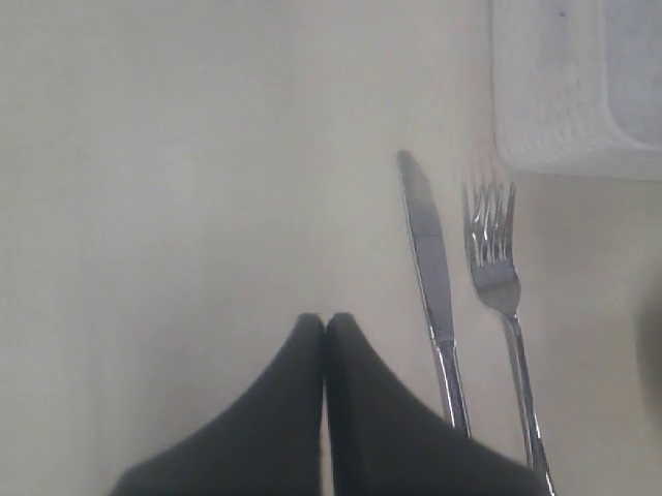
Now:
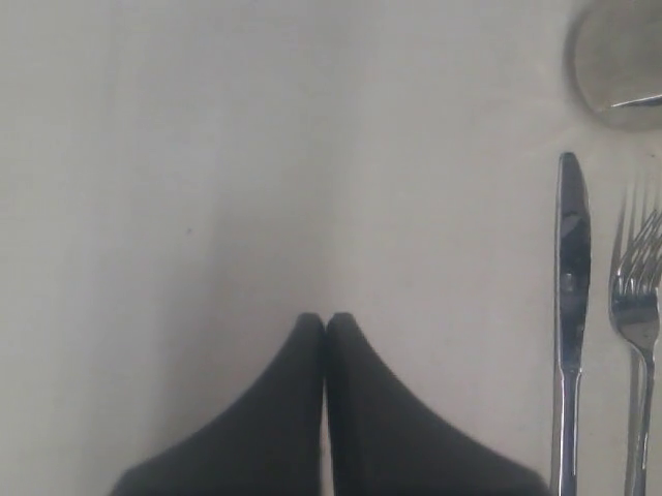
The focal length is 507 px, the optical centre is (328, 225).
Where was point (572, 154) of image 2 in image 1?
[407, 151]
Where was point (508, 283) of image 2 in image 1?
[373, 274]
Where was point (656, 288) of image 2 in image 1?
[510, 254]
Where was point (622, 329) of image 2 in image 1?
[486, 297]
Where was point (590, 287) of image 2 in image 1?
[448, 265]
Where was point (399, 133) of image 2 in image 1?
[246, 159]
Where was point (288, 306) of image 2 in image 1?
[167, 333]
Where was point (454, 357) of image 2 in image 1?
hidden
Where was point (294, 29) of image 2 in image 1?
[131, 85]
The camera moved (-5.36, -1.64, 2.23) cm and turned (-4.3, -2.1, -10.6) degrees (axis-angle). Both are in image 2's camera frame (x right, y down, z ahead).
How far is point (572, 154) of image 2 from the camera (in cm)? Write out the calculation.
Match in image 1: (407, 151)
Lens distortion: small
With the camera's turn undone = (407, 151) rotated by (4.3, 2.1, 10.6) degrees = (443, 129)
Shift in x = 443 − 572 = -129 px
Pixels from centre = 443 − 328 = 115 px
Depth = (focal length × move right − pixels from centre × move ahead) / shift = (507 × (-5.36) − 115 × 2.23) / (-129) = (-2717.52 − 256.45) / (-129) = -2973.97 / (-129) = 23.1 cm
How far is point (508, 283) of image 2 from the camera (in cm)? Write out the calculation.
Match in image 1: (373, 274)
Lens distortion: small
With the camera's turn undone = (373, 274) rotated by (4.3, 2.1, 10.6) degrees = (385, 245)
Shift in x = 385 − 508 = -123 px
Pixels from centre = 385 − 328 = 57 px
Depth = (focal length × move right − pixels from centre × move ahead) / shift = (507 × (-5.36) − 57 × 2.23) / (-123) = (-2717.52 − 127.11) / (-123) = -2844.63 / (-123) = 23.1 cm
